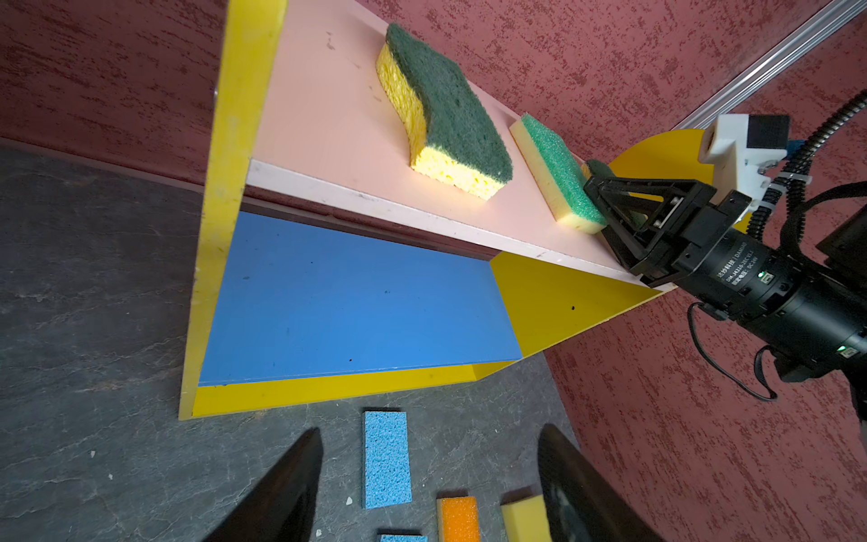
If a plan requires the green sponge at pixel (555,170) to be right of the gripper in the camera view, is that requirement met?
Yes.

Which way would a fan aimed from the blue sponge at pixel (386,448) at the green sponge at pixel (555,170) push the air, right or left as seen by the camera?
Right.

